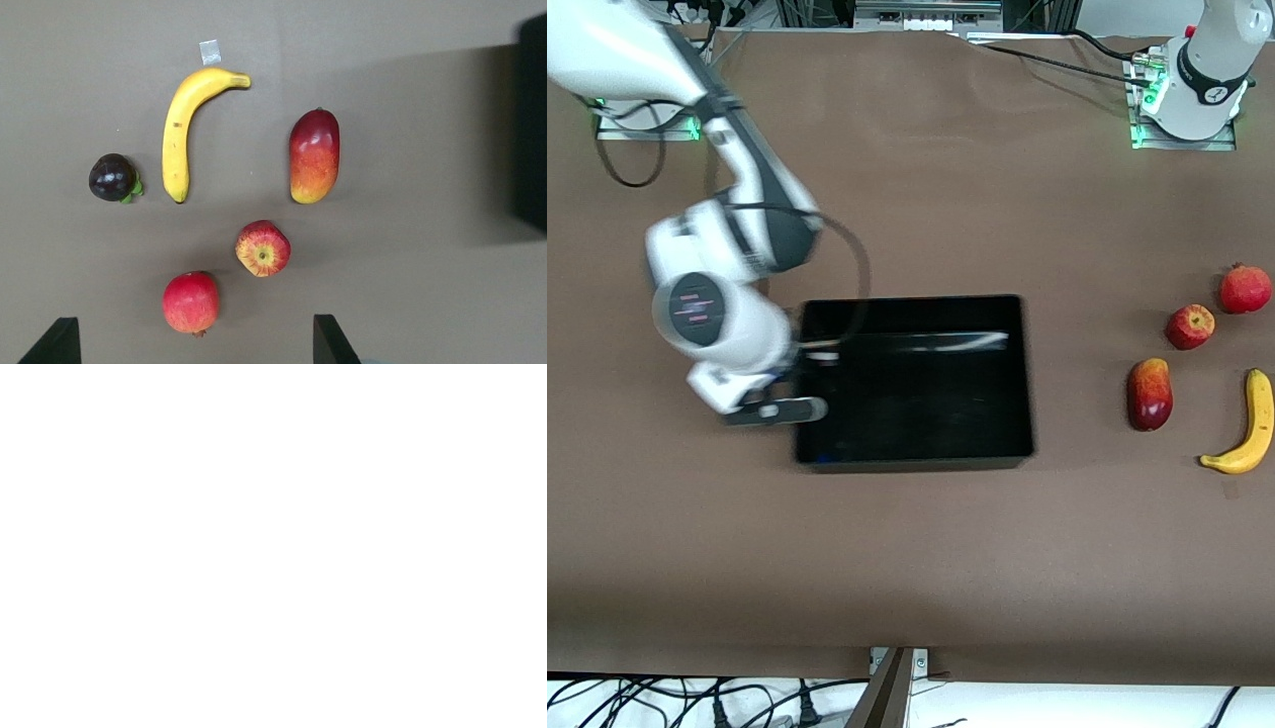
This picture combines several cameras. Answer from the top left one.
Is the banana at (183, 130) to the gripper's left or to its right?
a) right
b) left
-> b)
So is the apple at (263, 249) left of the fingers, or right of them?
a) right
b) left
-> a)
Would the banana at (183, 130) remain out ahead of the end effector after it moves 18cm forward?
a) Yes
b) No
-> a)
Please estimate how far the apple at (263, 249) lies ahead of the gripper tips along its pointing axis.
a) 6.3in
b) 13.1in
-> b)
